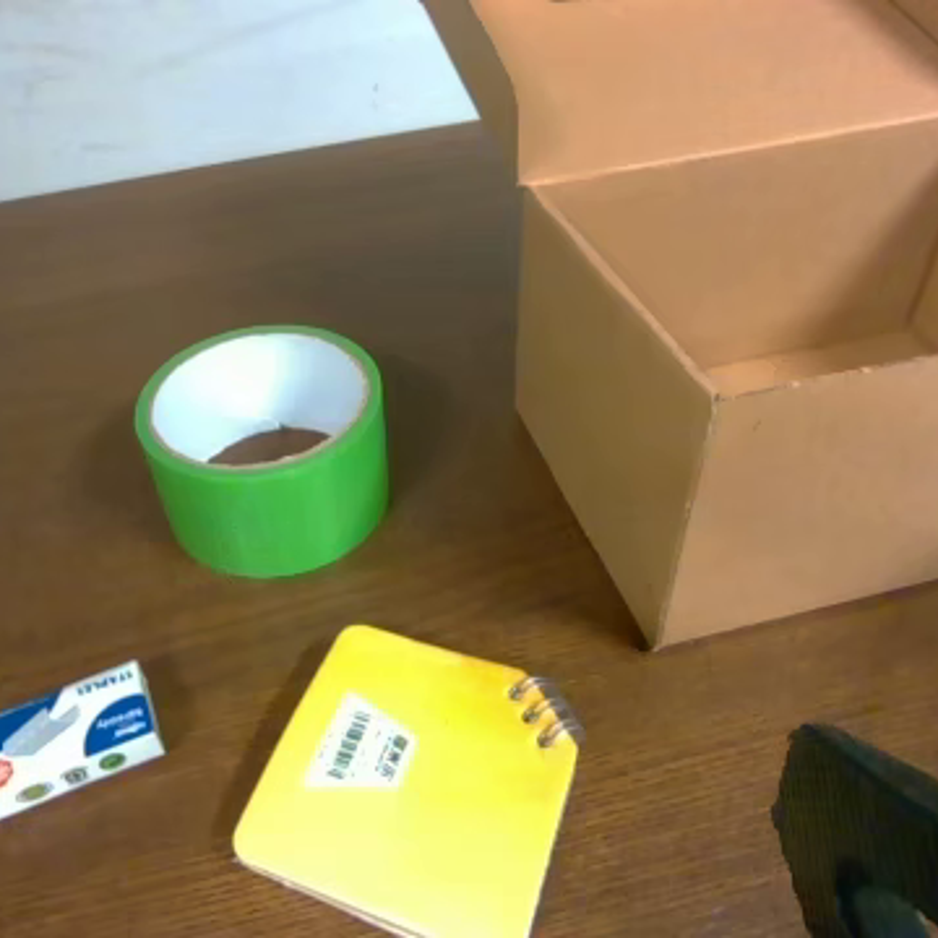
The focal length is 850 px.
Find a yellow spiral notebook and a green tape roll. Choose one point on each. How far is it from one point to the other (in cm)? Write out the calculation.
Yellow spiral notebook: pixel (405, 811), depth ≈ 22.4 cm
Green tape roll: pixel (277, 517), depth ≈ 28.6 cm
Offset across the image ≈ 8.6 cm
Depth offset = 28.6 − 22.4 = 6.2 cm
Distance = √(offset across the image² + depth offset²) = √(8.6² + 6.2²) = 10.6 cm
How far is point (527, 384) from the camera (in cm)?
33.9
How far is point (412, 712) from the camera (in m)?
0.245
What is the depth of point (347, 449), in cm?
28.2
